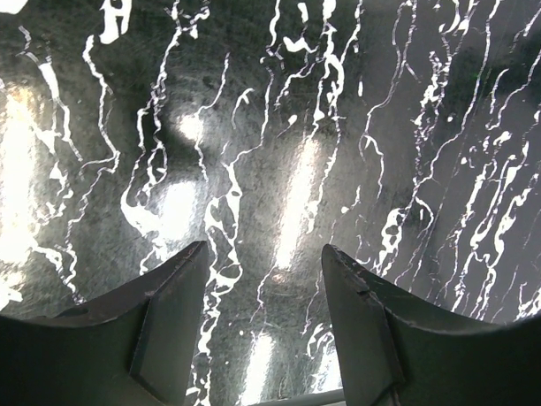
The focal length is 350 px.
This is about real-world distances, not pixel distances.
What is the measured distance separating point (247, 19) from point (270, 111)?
57mm

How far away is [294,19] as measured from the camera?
8.70 inches

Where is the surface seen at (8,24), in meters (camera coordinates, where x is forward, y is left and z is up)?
(0.166, 0.127, 0.087)

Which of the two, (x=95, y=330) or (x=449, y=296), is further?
(x=449, y=296)

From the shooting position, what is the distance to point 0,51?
168 millimetres

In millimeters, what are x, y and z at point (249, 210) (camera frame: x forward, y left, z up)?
(251, 15, -5)

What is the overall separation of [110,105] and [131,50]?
3.3 cm

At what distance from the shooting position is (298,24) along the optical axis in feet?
0.730

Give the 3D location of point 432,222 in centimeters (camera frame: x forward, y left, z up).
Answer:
(33.6, -15.9, -1.9)

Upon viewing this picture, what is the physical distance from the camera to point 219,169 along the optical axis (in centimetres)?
23.2

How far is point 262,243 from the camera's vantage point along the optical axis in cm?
26.4

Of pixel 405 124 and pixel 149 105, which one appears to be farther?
pixel 405 124

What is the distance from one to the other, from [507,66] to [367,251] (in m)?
0.210

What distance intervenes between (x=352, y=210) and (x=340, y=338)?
185 mm

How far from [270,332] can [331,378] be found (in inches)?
4.20

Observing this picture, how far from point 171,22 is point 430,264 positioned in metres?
0.319

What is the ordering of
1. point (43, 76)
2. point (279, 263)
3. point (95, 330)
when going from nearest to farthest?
point (95, 330)
point (43, 76)
point (279, 263)

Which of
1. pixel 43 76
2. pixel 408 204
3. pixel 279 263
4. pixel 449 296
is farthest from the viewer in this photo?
pixel 449 296

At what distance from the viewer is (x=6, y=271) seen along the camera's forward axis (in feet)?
0.652

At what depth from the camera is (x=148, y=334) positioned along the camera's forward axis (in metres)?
0.077

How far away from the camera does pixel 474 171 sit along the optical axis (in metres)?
0.336

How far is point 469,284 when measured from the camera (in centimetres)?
39.6

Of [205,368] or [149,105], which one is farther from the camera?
[205,368]
